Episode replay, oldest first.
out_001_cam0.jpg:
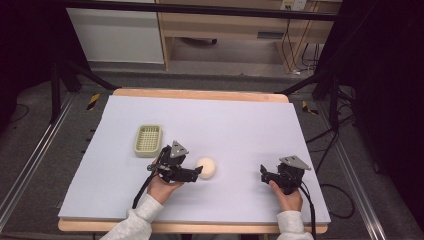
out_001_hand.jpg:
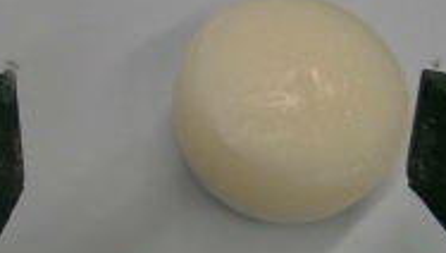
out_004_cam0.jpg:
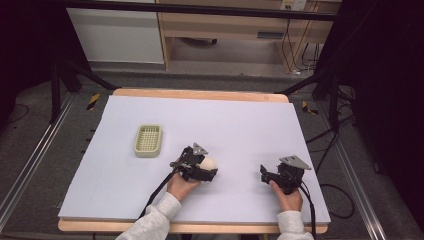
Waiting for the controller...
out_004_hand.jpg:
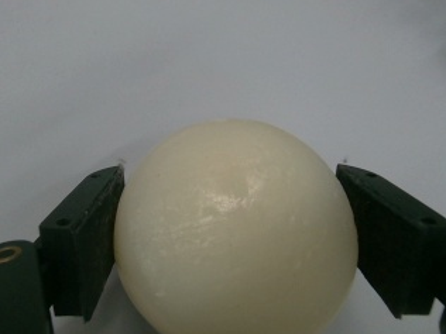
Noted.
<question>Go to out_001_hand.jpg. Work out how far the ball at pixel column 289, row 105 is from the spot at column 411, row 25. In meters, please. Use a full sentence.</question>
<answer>Between the ball at pixel column 289, row 105 and the spot at column 411, row 25, the distance is 0.093 meters.</answer>
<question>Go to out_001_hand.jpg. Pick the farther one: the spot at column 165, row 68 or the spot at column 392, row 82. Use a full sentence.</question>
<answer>Measured from the camera, the farther of the spot at column 165, row 68 and the spot at column 392, row 82 is the spot at column 165, row 68.</answer>
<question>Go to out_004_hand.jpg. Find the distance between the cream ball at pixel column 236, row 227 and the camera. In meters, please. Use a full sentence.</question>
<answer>The depth at the cream ball at pixel column 236, row 227 is 0.070 meters.</answer>
